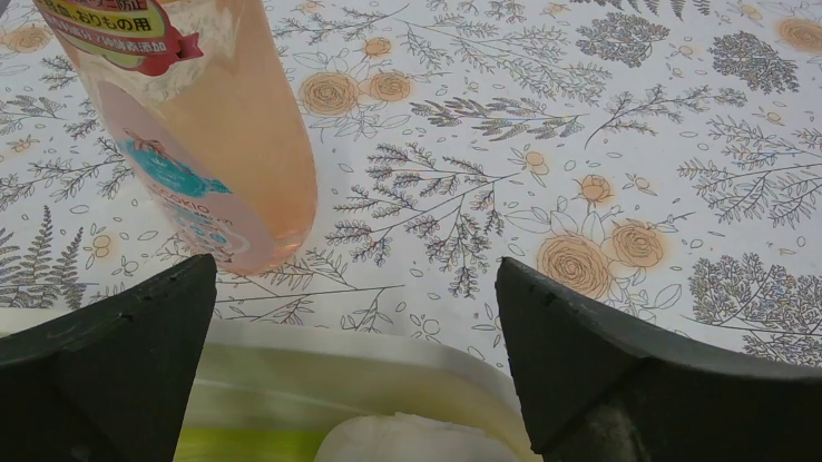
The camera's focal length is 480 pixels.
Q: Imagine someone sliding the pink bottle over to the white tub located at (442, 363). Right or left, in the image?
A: right
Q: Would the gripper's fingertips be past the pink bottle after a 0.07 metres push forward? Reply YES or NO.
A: YES
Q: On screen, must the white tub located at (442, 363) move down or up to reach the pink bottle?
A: up
